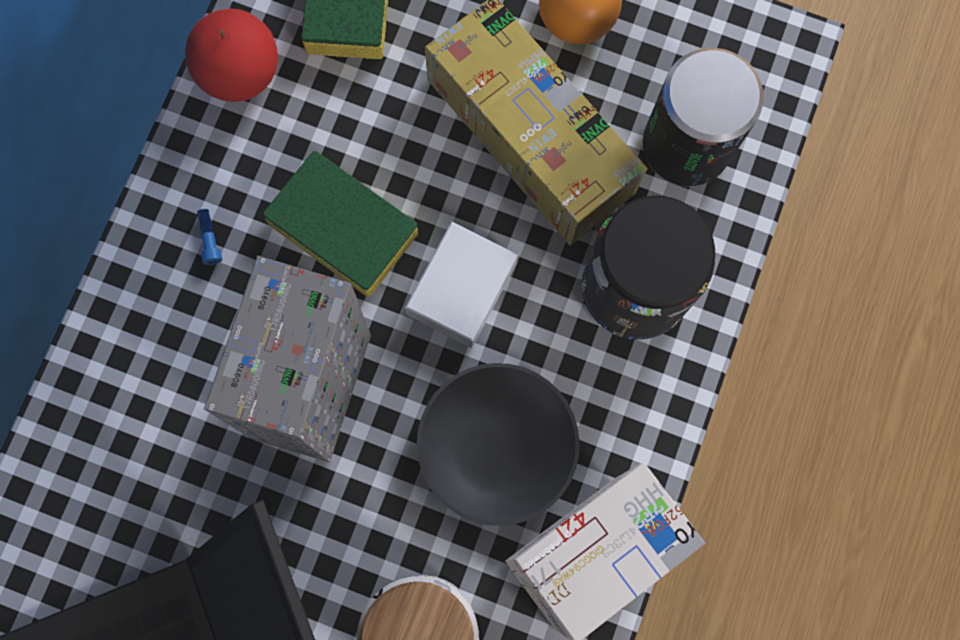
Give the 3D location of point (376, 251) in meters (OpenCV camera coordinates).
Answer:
(-0.081, -0.053, 0.920)

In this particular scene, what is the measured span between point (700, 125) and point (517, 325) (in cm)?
21.1

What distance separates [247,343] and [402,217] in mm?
216

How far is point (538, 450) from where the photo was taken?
91.4 centimetres

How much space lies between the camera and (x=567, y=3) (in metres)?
0.934

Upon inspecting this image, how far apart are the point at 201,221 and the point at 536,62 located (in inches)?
11.53

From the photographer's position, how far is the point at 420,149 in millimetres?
968

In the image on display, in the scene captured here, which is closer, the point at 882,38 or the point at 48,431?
the point at 48,431

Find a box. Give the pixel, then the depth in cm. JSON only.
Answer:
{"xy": [605, 553], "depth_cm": 73.7}

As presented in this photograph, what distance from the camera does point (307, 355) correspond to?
0.753 metres

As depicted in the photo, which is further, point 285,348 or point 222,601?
point 222,601

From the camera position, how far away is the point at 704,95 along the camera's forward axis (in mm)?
864

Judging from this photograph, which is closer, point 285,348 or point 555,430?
point 285,348

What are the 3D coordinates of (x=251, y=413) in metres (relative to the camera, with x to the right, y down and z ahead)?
(-0.144, 0.059, 0.745)

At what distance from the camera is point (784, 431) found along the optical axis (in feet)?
5.264

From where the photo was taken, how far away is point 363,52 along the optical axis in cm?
97.1

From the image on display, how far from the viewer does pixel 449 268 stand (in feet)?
3.001
